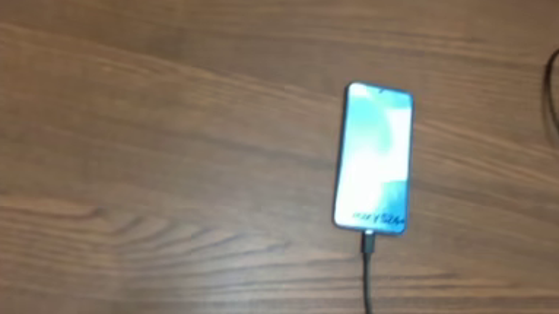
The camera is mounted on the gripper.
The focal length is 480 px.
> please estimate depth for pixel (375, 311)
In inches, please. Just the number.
17.9
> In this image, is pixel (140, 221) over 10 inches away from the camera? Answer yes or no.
Yes
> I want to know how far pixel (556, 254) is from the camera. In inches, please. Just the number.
20.1
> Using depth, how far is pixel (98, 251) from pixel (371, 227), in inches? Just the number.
10.2
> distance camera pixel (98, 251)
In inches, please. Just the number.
16.7
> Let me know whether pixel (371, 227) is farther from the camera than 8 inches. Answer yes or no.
Yes
